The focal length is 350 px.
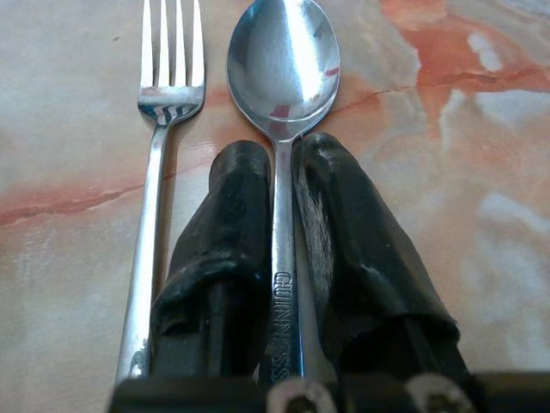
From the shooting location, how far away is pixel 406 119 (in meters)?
0.128

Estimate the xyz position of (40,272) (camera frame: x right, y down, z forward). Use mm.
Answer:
(-62, 18, 92)

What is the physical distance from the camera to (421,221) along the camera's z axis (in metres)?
0.105

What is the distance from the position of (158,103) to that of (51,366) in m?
0.081

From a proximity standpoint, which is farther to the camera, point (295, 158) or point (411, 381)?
point (295, 158)

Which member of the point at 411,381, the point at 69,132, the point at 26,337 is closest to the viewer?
the point at 411,381

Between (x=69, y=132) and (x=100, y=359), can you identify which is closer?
(x=100, y=359)

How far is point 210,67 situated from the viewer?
0.418ft

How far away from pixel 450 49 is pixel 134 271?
0.480ft

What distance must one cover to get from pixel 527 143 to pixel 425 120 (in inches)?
1.35

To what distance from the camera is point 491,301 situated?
9.2cm

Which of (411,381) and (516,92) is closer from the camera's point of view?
(411,381)

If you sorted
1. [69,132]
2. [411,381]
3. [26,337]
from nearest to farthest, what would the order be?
[411,381]
[26,337]
[69,132]

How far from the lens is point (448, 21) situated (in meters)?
0.150

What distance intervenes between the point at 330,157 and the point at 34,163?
92mm

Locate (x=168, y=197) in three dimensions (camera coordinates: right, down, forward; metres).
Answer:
(-0.032, -0.001, 0.103)

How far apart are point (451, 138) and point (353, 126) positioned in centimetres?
3.4

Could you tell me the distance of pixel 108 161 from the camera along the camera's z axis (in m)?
0.110

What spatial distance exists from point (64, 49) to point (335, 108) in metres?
0.107

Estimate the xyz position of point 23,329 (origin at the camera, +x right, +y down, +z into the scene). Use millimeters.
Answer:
(-61, 31, 84)

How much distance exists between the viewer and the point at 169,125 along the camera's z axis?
11.4 cm

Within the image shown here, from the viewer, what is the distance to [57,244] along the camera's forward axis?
9.6cm

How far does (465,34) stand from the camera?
147mm
